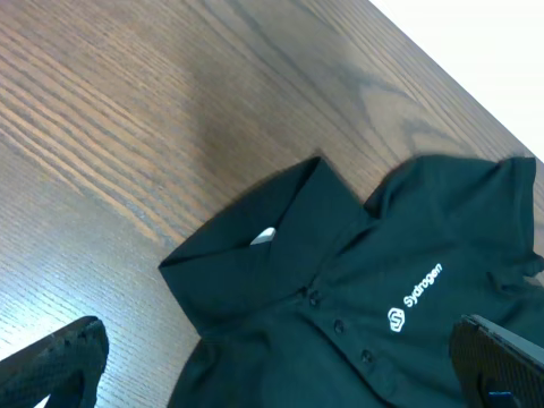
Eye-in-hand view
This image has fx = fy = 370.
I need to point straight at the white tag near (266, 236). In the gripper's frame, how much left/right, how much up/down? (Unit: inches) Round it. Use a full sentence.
To line the gripper up with the white tag near (266, 236) in its own frame, it should move 1 inch left and 4 inches down.

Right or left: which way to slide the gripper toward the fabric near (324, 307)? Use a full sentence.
For alignment with the fabric near (324, 307), the direction of travel is right.

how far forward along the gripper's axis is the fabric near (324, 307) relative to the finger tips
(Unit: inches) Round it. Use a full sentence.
For the fingertips to be even with the fabric near (324, 307), the arm must advance 8 inches.

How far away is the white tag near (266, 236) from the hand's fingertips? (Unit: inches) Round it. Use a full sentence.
The straight-line distance between the gripper tips and the white tag near (266, 236) is 10 inches.

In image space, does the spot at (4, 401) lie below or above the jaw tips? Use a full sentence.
The spot at (4, 401) appears below the jaw tips in the image.

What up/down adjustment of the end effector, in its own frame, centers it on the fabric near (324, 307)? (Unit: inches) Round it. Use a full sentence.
In the gripper's own frame, the vertical correction needed to align with the fabric near (324, 307) is 7 inches down.

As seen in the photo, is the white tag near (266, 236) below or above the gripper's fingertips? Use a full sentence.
In the photo, the white tag near (266, 236) is above the gripper's fingertips.

